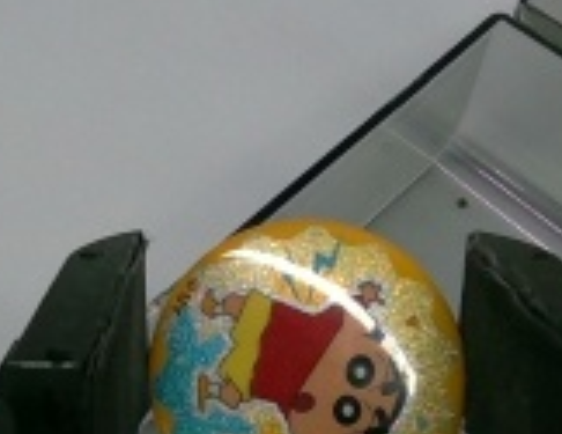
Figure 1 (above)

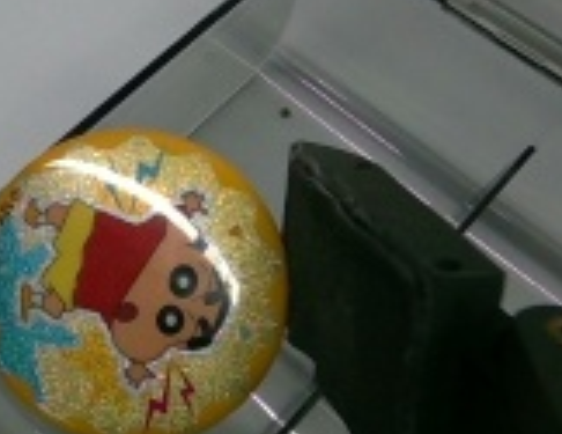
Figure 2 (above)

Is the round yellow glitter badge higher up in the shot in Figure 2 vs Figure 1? yes
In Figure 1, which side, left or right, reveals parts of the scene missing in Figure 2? left
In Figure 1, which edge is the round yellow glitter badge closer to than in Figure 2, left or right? right
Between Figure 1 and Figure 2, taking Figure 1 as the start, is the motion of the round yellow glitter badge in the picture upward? yes
